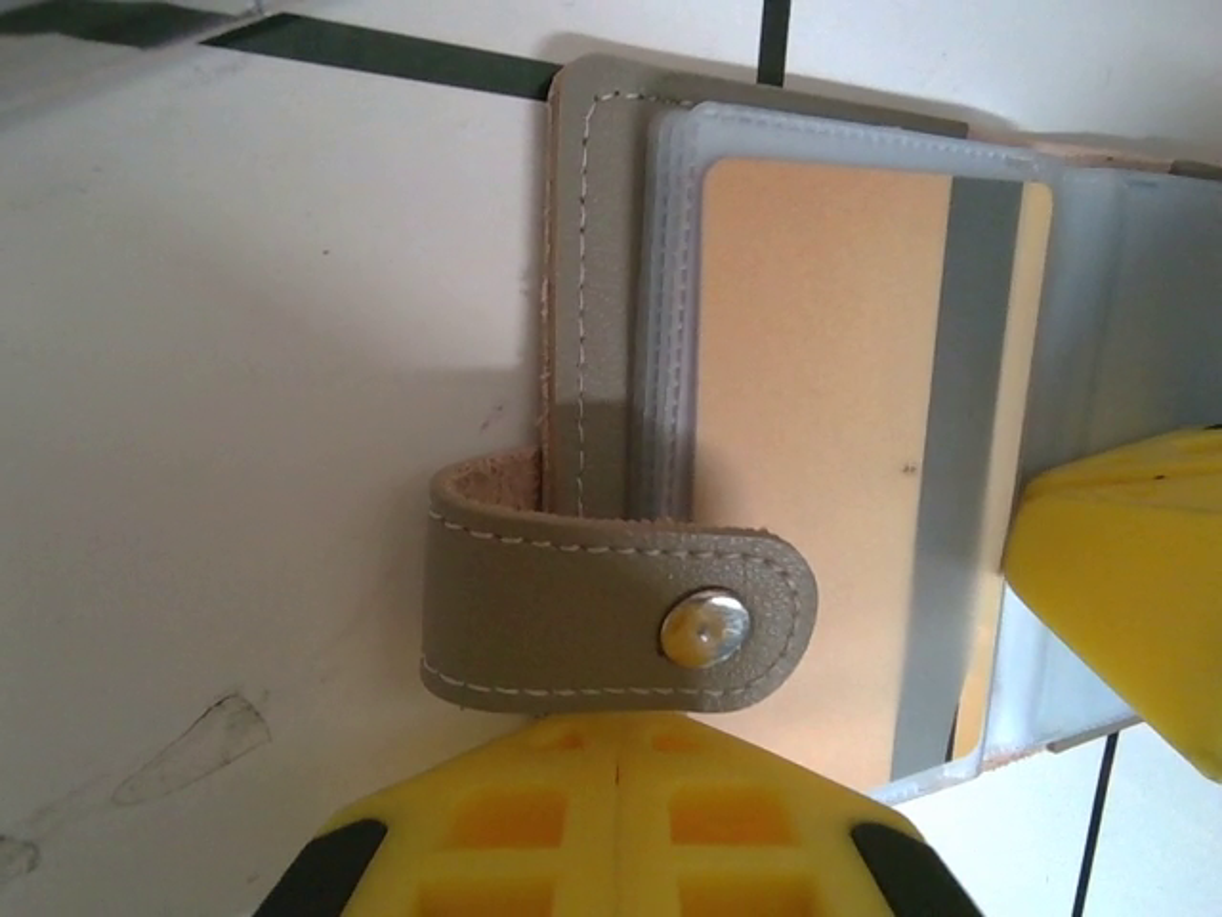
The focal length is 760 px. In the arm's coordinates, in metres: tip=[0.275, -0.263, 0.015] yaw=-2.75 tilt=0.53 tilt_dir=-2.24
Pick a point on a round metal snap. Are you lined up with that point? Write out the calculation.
Round metal snap: at (707, 629)
Going straight down, the gripper lands at: (599, 717)
Gap right in the picture ≈ 0.000 m
Gap up in the picture ≈ 0.022 m
Picture right, in the arm's axes = (cos(yaw), sin(yaw)) = (cos(-2.75), sin(-2.75)) = (-0.924, -0.382)
Picture up, in the arm's axes = (-sin(yaw), cos(yaw)) = (0.382, -0.924)
Move = gap right · picture right + gap up · picture up = 0.000 · (-0.924, -0.382) + 0.022 · (0.382, -0.924) = (0.008, -0.020) m
Target = tip + move = (0.275, -0.263) + (0.008, -0.020) = (0.283, -0.283) m
Length of the move = √(0.008² + (-0.020)²) = 0.022 m
Lined up (within 0.02 m)? 0.022 ≥ 0.02, so no
